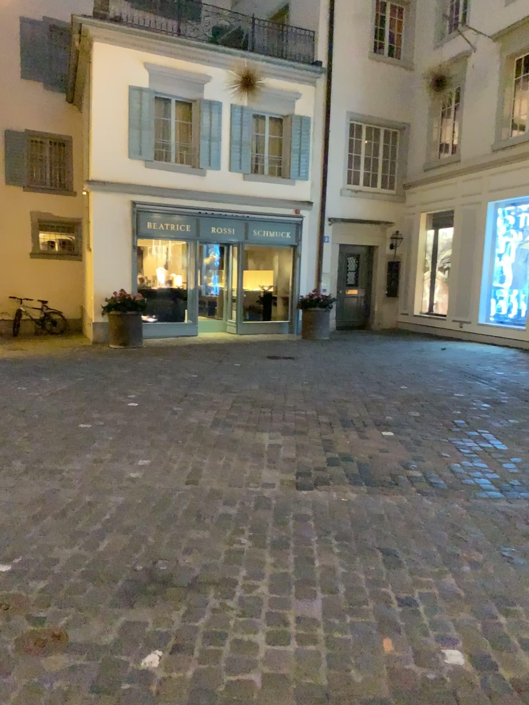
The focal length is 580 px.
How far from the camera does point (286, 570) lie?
2572mm

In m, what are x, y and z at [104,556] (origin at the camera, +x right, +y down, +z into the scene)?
(-0.72, 0.96, 2.66)

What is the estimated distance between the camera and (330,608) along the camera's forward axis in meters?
2.26

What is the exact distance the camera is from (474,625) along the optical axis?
2176 mm

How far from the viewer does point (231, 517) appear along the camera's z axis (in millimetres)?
3143

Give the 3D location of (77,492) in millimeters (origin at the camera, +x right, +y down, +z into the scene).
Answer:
(-1097, 873, 3445)

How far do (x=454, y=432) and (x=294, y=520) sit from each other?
229 cm

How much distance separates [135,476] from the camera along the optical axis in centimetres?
376

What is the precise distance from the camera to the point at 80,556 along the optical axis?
265 centimetres

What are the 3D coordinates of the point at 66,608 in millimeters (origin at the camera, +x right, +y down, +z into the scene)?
(-750, 1004, 2225)

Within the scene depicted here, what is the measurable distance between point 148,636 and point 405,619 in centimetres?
95

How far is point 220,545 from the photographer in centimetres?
281

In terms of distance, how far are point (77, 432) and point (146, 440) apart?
2.01 feet

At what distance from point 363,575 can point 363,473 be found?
1394 millimetres

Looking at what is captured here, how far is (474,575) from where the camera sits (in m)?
2.56

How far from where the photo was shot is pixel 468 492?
3.59 m
